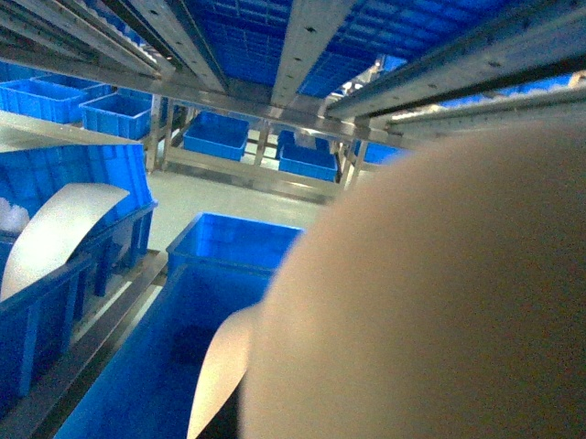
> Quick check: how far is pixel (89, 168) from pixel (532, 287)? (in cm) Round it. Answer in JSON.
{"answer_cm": 74}
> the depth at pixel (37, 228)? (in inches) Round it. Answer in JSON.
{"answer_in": 21}
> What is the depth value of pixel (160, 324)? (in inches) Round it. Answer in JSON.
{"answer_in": 18}
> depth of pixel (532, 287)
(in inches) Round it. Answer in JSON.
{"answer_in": 2}
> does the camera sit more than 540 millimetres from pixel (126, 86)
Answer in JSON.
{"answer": true}
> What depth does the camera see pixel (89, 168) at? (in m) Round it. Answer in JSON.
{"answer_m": 0.66}
